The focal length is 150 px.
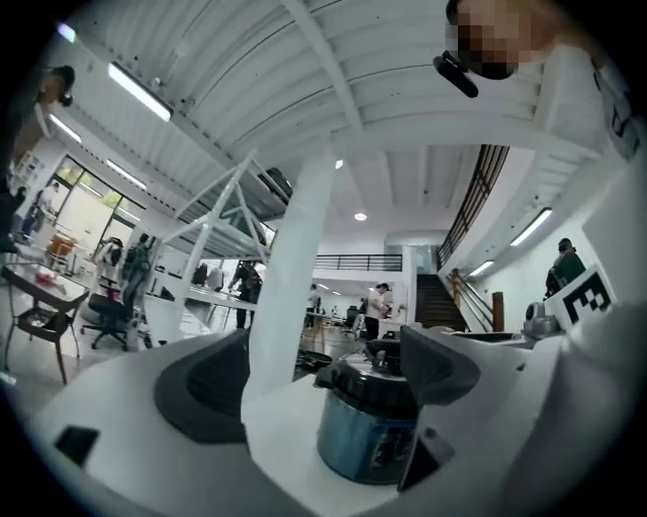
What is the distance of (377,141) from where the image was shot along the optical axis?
49.47 inches

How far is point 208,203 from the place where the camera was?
1304 millimetres

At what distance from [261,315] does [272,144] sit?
2.046 meters

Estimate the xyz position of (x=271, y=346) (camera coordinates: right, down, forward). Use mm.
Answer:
(-319, 512, 762)

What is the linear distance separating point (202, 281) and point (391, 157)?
7.817 metres

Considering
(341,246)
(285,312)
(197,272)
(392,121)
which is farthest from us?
(341,246)

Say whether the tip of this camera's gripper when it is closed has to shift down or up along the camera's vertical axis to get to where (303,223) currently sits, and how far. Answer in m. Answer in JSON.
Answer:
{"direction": "up", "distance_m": 0.284}

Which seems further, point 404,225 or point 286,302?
point 404,225

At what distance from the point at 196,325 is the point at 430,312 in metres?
4.584

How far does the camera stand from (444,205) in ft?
18.858

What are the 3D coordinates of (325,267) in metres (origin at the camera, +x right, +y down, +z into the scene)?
(-0.144, 0.519, 7.557)

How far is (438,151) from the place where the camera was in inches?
145.64

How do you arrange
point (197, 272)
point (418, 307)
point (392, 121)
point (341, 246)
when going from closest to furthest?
1. point (392, 121)
2. point (418, 307)
3. point (197, 272)
4. point (341, 246)

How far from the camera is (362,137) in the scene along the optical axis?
1261 mm

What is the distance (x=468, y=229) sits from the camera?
301.1cm

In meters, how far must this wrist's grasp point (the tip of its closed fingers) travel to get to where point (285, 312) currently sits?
0.849

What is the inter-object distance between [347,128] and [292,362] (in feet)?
7.357

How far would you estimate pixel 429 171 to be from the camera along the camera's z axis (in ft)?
14.743

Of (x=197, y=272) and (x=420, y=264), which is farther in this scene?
(x=420, y=264)

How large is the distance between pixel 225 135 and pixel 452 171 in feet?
21.397

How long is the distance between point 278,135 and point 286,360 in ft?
7.582

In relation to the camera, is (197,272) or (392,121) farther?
(197,272)

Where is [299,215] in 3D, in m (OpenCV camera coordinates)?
(-0.202, -0.296, 1.066)

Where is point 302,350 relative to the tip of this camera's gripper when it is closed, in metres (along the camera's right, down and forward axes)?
(-0.379, 1.341, 1.920)

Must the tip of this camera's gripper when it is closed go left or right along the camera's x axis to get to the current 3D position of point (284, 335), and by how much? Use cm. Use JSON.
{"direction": "left", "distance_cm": 27.0}

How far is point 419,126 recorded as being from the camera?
3.369 ft

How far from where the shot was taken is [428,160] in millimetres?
4105
